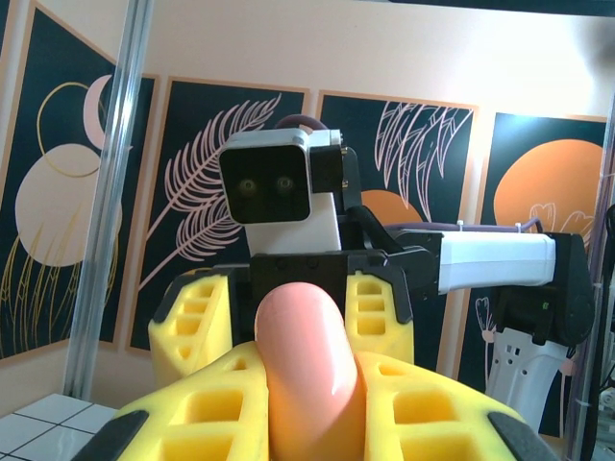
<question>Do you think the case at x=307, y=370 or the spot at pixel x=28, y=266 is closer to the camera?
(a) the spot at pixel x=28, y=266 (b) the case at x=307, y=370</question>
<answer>b</answer>
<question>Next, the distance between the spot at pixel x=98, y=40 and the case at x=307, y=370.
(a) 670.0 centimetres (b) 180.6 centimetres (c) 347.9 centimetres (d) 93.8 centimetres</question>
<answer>d</answer>
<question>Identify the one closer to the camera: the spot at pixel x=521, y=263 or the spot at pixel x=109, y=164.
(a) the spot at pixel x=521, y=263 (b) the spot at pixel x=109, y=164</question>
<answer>a</answer>
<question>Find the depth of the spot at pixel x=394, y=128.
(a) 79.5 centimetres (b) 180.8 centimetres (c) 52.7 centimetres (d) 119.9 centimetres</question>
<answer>a</answer>
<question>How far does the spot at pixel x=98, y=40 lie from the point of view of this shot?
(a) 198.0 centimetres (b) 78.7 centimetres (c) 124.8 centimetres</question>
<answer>b</answer>
